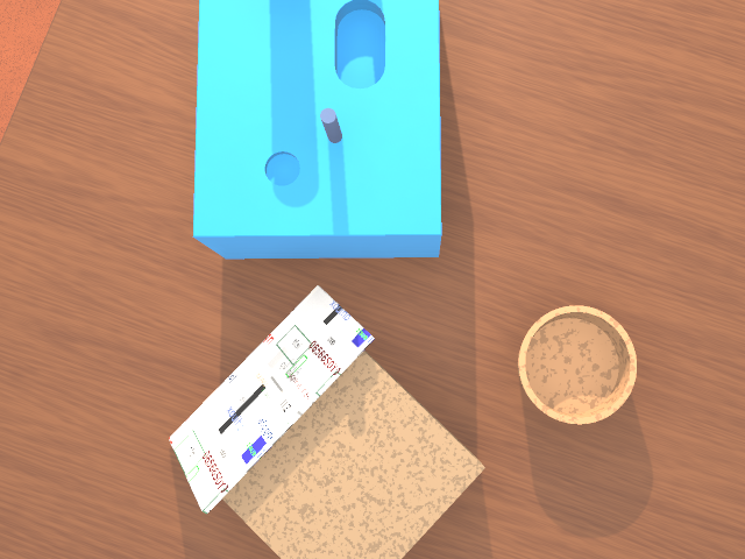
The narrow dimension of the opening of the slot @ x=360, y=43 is 2.6 cm.
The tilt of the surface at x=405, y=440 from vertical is 90 deg.
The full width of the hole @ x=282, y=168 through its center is 1.8 cm.
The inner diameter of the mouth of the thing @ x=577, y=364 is 5.7 cm.
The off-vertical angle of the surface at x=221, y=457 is 41 deg.
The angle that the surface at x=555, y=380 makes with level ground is 0 deg.
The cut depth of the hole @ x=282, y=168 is 0.4 cm.
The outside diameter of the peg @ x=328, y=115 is 0.7 cm.
